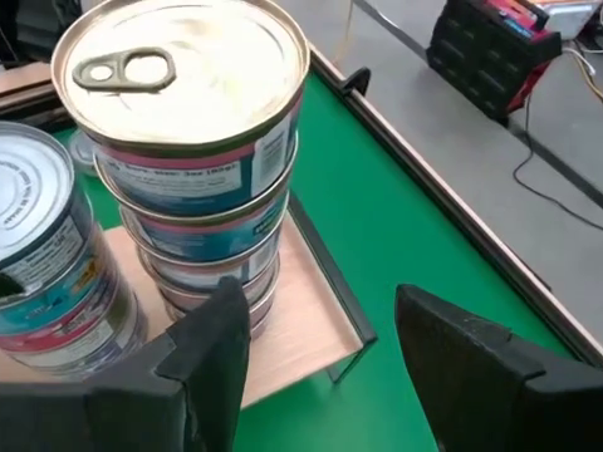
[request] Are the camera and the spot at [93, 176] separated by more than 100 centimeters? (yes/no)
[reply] no
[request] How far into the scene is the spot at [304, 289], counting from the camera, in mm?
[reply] 365 millimeters
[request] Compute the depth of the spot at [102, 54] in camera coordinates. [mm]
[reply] 138 millimeters
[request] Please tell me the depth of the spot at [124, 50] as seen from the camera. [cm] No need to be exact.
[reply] 14 centimeters
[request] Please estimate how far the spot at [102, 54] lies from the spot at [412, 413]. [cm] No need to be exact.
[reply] 46 centimeters
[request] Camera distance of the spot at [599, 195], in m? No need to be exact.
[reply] 1.89 meters
